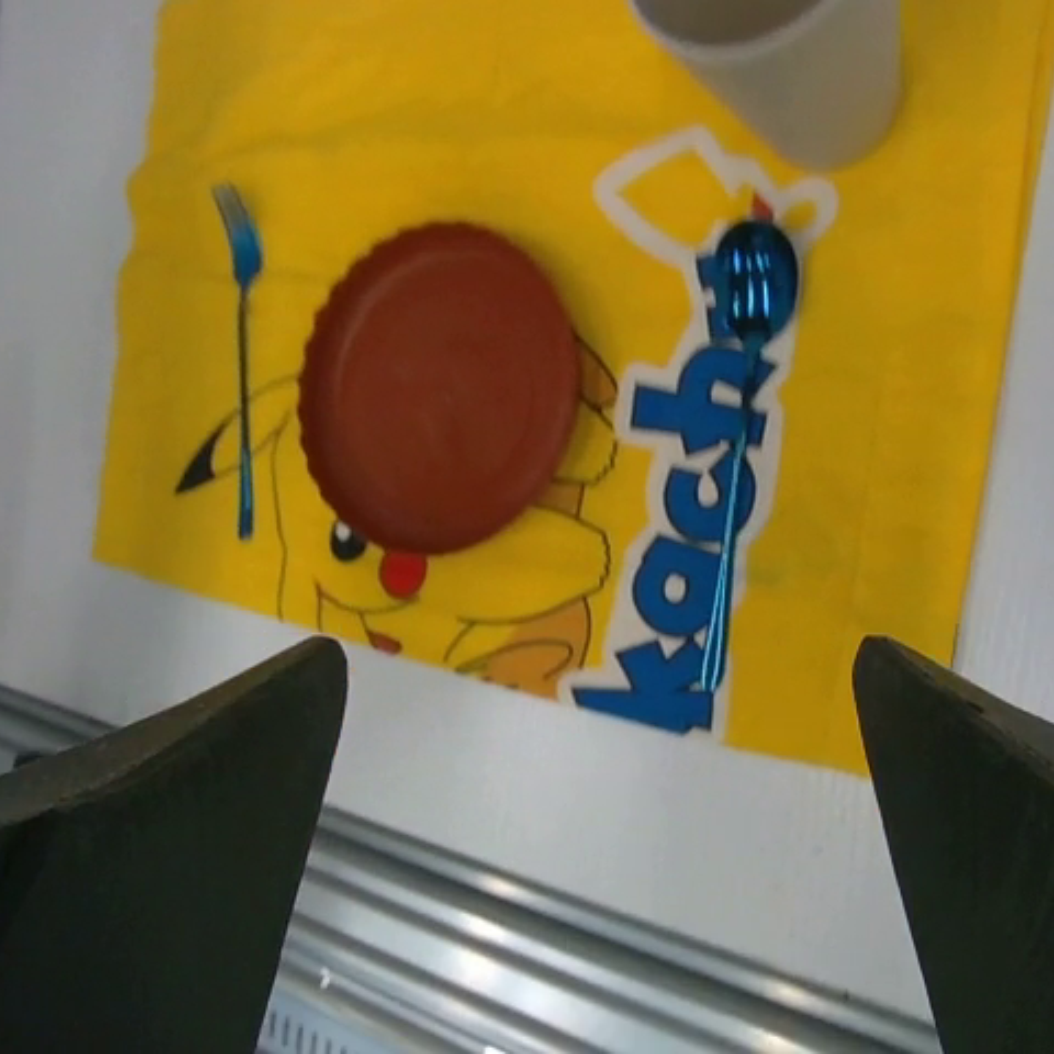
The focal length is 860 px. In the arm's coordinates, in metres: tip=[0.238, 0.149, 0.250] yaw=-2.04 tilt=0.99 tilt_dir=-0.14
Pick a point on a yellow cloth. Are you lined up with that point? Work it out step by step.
Yellow cloth: pixel (363, 119)
Spot straight below the gripper: (853, 603)
Offset right in the image ≈ -0.270 m
Offset up in the image ≈ 0.269 m
Image right, in the arm's axes = (cos(yaw), sin(yaw)) = (cos(-2.04), sin(-2.04)) = (-0.452, -0.892)
Image up, in the arm's axes = (-sin(yaw), cos(yaw)) = (0.892, -0.452)
Move = offset right · image right + offset up · image up = -0.270 · (-0.452, -0.892) + 0.269 · (0.892, -0.452) = (0.362, 0.119) m
New position = tip + move = (0.238, 0.149) + (0.362, 0.119) = (0.600, 0.268) m
Length of the move = √(0.362² + 0.119²) = 0.381 m
Lined up (within 0.02 m)? 0.381 ≥ 0.02, so no
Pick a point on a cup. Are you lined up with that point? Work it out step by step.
Cup: pixel (806, 71)
Spot straight below the gripper: (853, 603)
Offset right in the image ≈ 0.005 m (as if seen from straight overhead; perspective puts the point's pixel left of the landing spot)
Offset up in the image ≈ 0.178 m
Image right, in the arm's axes = (cos(yaw), sin(yaw)) = (cos(-2.04), sin(-2.04)) = (-0.452, -0.892)
Image up, in the arm's axes = (-sin(yaw), cos(yaw)) = (0.892, -0.452)
Move = offset right · image right + offset up · image up = 0.005 · (-0.452, -0.892) + 0.178 · (0.892, -0.452) = (0.157, -0.085) m
New position = tip + move = (0.238, 0.149) + (0.157, -0.085) = (0.395, 0.064) m
Length of the move = √(0.157² + (-0.085)²) = 0.179 m
Lined up (within 0.02 m)? 0.179 ≥ 0.02, so no
